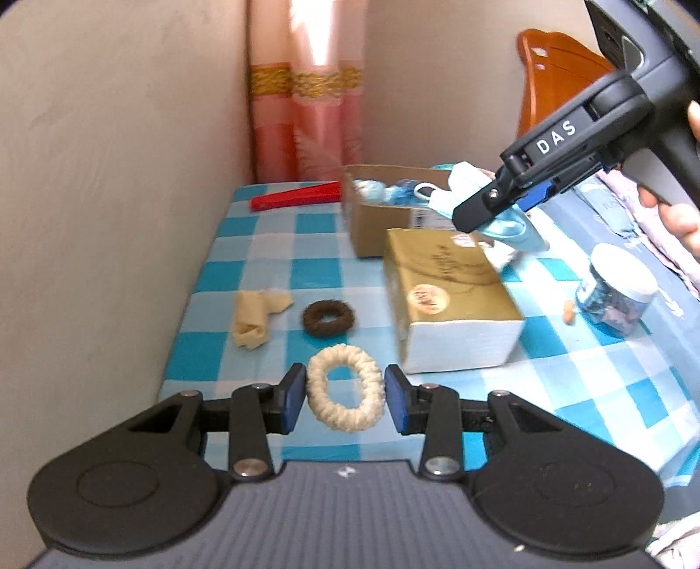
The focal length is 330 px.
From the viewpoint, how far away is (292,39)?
0.454 metres

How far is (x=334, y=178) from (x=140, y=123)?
1.509 feet

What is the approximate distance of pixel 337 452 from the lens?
0.206 m

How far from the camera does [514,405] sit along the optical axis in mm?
84

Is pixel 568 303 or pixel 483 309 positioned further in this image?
pixel 568 303

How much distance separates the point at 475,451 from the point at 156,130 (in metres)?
0.363

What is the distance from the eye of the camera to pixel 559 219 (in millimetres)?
863

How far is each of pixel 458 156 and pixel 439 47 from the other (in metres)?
0.460

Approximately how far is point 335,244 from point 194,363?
0.220 m

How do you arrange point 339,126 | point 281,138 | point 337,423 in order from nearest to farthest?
1. point 337,423
2. point 339,126
3. point 281,138

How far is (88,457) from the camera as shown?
0.162 ft

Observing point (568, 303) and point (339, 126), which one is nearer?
point (568, 303)

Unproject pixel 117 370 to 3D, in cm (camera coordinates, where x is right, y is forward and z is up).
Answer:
(-15.5, 17.7, -5.1)

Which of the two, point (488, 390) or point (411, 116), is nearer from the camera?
point (488, 390)

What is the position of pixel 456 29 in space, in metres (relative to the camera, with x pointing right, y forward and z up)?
(0.398, 0.838, 0.960)

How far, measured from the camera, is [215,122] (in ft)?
1.254

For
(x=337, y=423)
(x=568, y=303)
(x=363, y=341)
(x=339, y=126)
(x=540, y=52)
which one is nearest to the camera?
(x=337, y=423)

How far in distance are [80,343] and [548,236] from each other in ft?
1.936

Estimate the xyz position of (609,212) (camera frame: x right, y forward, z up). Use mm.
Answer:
(856, 781, 267)

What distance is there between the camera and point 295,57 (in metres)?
0.475

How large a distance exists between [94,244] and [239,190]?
1.317 feet

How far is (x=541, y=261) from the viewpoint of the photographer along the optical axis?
397mm

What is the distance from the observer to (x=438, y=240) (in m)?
0.299
